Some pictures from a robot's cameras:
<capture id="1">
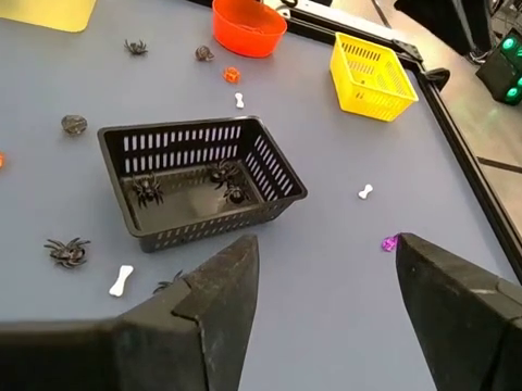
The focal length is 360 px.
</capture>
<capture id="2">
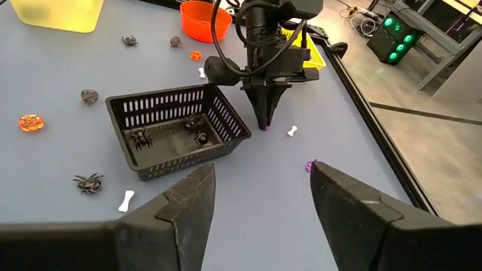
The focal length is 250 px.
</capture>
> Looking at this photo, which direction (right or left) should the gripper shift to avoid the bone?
Right
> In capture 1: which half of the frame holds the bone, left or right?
Left
